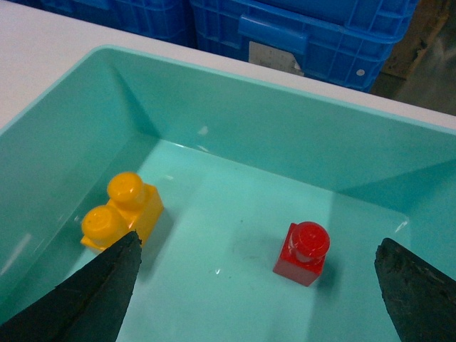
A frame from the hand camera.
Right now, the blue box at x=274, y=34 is 37.9 centimetres from the gripper tips.
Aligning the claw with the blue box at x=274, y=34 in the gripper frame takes 4.6 centimetres right and 4.7 centimetres up.
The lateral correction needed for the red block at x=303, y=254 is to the right.
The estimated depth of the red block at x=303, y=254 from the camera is 19.2 centimetres.
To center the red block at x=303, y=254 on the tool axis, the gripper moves 3.9 centimetres right and 6.9 centimetres down.
